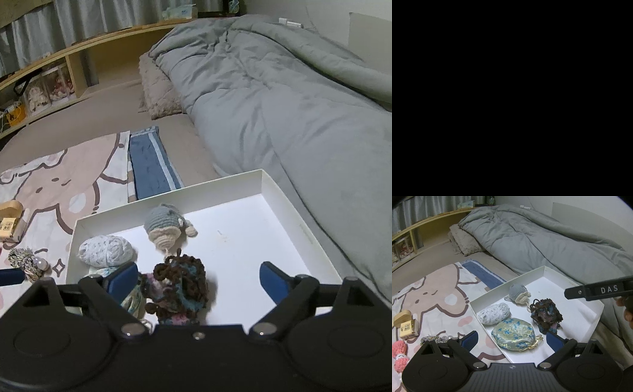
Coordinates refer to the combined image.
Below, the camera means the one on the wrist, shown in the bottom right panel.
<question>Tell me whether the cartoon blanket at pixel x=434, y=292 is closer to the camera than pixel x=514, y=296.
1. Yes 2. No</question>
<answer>2</answer>
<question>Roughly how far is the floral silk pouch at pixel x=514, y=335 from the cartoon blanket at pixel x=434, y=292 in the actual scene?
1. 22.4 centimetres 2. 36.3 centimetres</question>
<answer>2</answer>
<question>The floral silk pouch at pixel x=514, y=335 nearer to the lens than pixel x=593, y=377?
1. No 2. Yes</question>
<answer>1</answer>
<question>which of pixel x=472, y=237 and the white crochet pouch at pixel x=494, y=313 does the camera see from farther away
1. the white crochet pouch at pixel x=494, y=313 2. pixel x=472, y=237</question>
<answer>2</answer>
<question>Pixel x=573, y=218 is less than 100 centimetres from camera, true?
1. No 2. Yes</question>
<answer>2</answer>
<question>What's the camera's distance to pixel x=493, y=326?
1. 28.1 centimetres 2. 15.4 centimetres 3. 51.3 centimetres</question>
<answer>1</answer>
